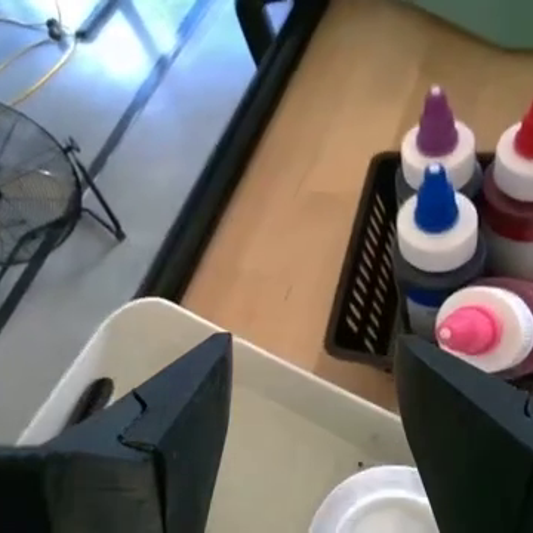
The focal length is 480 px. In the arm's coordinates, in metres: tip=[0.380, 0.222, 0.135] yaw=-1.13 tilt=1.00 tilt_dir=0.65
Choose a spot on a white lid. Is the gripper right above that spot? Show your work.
White lid: at (378, 505)
Going straight down, the gripper lands at: (385, 482)
Error right in the picture ≈ 0.009 m
Error up in the picture ≈ -0.028 m
Picture right, in the arm's axes = (cos(yaw), sin(yaw)) = (cos(-1.13), sin(-1.13)) = (0.427, -0.904)
Picture up, in the arm's axes = (-sin(yaw), cos(yaw)) = (0.904, 0.427)
Move = error right * picture right + error up * picture up = 0.009 * (0.427, -0.904) + (-0.028) * (0.904, 0.427) = (-0.021, -0.020) m
Target = tip + move = (0.380, 0.222) + (-0.021, -0.020) = (0.359, 0.202) m
Distance to move = sqrt((-0.021)^2 + (-0.020)^2) = 0.029 m
Lined up (within 0.02 m)? 0.029 >= 0.02, so no
